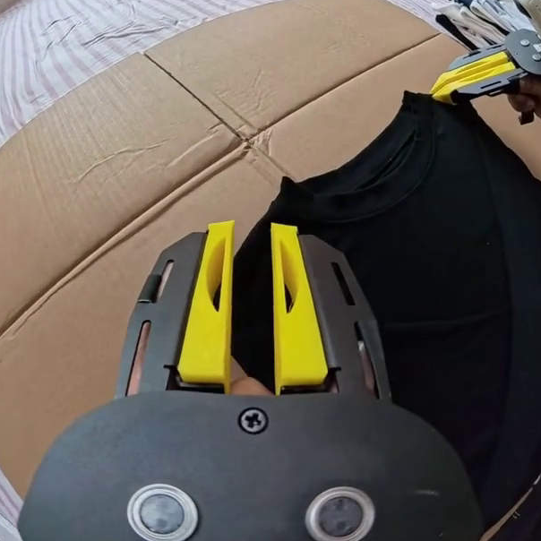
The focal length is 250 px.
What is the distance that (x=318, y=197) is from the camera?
0.771 feet

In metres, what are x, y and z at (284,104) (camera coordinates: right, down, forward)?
(0.021, -0.202, 0.265)

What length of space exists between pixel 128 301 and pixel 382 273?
23.4cm

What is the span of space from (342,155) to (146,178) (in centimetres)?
21.7

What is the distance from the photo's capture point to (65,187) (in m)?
0.21

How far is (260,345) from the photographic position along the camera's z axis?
0.659 ft

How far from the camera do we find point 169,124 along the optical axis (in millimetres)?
243

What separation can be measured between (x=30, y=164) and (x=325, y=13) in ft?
1.98

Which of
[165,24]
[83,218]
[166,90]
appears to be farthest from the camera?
[165,24]

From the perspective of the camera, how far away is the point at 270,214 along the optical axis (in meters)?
0.22

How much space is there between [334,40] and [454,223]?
0.36 metres

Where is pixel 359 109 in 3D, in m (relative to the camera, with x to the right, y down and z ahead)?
(0.123, -0.205, 0.277)

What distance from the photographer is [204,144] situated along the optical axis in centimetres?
24.2

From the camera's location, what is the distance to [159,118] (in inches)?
9.56

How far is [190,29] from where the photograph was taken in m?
0.29

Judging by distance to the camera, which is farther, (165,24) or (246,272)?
(165,24)

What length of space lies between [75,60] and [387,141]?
601mm

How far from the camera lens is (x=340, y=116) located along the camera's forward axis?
10.64 inches

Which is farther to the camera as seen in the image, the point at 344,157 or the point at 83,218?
the point at 344,157

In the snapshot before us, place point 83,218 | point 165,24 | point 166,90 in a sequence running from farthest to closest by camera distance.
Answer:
point 165,24 > point 166,90 > point 83,218

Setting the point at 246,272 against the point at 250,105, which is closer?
the point at 246,272

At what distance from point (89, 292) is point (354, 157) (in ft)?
1.02

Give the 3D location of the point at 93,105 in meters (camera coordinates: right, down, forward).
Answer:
(-0.241, -0.217, 0.238)
